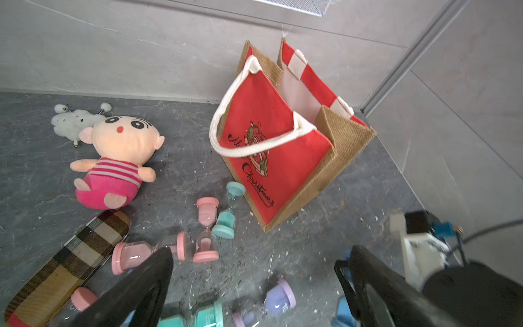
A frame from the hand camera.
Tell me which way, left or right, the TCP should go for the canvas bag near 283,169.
right
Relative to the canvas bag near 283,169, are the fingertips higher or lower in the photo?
lower
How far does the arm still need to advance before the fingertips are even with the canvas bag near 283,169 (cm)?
20.3 cm
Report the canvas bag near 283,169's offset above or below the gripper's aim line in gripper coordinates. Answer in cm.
6.9 cm down
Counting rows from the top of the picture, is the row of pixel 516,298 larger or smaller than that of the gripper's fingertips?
larger
